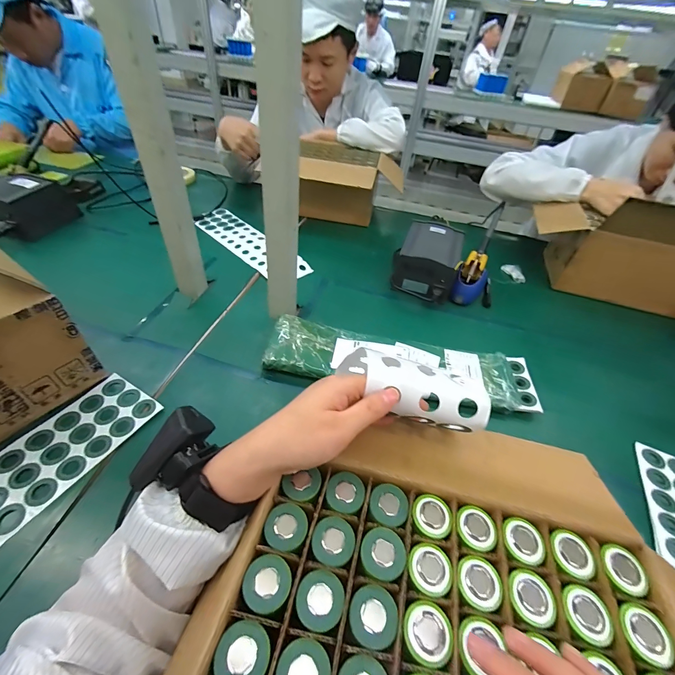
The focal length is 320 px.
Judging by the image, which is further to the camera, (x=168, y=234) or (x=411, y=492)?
(x=168, y=234)

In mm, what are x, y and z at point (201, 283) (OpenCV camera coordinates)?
(-275, -109, 653)

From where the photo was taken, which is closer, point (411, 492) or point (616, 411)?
point (411, 492)

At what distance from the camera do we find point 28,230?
0.758 metres

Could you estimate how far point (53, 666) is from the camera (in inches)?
8.82

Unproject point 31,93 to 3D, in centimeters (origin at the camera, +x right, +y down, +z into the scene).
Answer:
(-116.4, -92.6, 122.9)

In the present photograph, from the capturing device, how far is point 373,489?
27.6 centimetres

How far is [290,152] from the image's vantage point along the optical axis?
1.364ft

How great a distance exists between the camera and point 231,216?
36.61 inches

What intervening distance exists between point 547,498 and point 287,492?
0.226 metres

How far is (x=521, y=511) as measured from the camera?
0.271m

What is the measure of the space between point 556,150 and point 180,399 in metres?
1.065

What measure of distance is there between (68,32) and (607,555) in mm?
1897

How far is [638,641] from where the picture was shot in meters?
0.218

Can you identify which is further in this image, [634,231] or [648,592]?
[634,231]

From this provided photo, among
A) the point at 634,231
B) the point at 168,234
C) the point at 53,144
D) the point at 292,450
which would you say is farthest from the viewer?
the point at 53,144

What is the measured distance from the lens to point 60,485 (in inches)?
15.26

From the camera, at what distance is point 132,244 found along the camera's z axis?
3.279 ft

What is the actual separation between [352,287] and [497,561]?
22.97 inches

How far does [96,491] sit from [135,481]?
0.200 meters

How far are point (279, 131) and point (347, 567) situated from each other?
0.455 m

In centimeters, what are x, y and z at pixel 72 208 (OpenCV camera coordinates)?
(-70.5, -34.3, 86.2)

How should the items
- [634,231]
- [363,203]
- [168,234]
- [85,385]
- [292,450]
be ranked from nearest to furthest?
1. [292,450]
2. [85,385]
3. [168,234]
4. [634,231]
5. [363,203]
